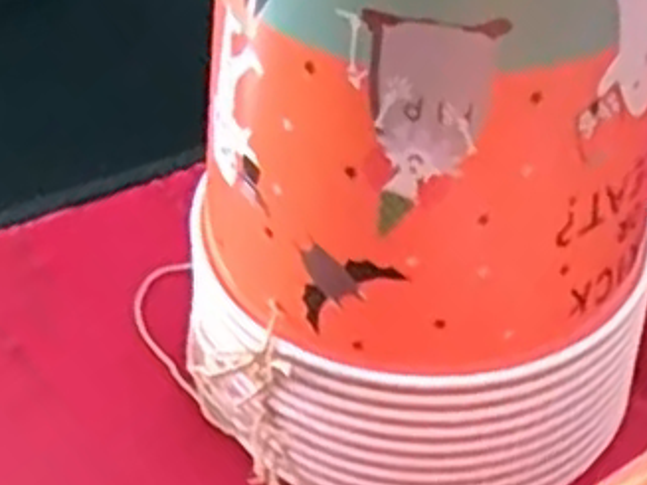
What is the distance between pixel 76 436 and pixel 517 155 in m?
0.208

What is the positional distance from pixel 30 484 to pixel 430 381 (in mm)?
154

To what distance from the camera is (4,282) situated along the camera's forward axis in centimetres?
48.6

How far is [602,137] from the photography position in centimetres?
32.0

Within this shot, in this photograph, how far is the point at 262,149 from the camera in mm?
334

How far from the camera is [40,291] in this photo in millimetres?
480

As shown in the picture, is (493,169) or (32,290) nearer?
(493,169)

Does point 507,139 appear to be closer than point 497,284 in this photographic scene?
Yes

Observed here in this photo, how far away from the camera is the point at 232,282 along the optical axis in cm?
38.2

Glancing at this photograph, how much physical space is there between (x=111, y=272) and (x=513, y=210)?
22.0 centimetres

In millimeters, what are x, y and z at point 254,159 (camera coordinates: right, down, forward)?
(-21, -25, 340)

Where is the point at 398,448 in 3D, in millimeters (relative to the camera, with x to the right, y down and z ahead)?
(25, 68, 379)

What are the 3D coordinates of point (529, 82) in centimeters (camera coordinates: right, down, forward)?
(5.4, -4.2, 29.6)

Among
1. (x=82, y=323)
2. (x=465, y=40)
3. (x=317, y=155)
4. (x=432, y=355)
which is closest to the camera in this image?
(x=465, y=40)

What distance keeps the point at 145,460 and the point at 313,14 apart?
19.3cm

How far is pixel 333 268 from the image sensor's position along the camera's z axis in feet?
1.105

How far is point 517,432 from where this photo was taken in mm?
381

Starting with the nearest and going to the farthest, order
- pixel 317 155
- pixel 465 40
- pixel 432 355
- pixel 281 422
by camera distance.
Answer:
pixel 465 40 → pixel 317 155 → pixel 432 355 → pixel 281 422

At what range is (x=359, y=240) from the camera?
327mm

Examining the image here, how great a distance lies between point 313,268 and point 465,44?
0.086m

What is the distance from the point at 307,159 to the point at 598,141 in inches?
3.23

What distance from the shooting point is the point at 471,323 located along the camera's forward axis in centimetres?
34.3

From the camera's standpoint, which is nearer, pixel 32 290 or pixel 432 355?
pixel 432 355
